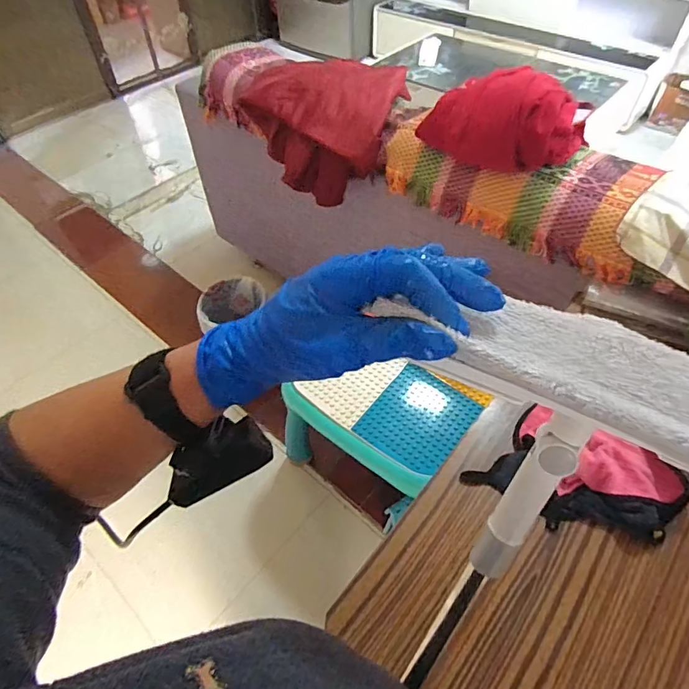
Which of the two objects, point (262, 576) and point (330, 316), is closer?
point (330, 316)

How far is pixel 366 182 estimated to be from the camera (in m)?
1.179

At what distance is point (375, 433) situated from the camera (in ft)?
3.292

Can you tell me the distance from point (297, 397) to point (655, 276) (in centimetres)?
77.0

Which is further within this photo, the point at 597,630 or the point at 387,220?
the point at 387,220

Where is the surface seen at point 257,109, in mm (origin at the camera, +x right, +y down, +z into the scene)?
(-227, -615, 1185)

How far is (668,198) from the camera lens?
84.7 cm

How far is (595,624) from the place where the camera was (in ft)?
1.888

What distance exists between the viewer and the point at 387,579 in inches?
24.40

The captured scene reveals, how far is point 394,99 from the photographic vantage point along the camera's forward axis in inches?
45.48

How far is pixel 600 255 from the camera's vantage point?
2.806 ft

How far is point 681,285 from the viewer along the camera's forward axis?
80.8 centimetres

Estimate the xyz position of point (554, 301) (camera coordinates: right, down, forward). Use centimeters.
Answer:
(46.8, -9.5, 100.8)

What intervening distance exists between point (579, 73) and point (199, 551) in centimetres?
272.4

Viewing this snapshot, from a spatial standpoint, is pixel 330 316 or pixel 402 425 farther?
pixel 402 425

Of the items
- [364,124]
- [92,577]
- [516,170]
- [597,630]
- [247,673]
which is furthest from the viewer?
[92,577]

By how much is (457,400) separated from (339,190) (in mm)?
625

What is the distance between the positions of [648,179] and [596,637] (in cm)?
81.1

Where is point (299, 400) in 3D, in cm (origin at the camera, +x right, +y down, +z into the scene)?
(-10.8, 13.3, 107.8)

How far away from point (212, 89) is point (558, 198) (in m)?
1.040

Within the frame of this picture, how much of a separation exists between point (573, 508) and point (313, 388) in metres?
0.610

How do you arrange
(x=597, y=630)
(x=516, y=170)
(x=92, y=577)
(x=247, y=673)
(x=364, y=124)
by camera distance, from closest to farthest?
(x=247, y=673), (x=597, y=630), (x=516, y=170), (x=364, y=124), (x=92, y=577)

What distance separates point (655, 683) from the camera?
0.537m
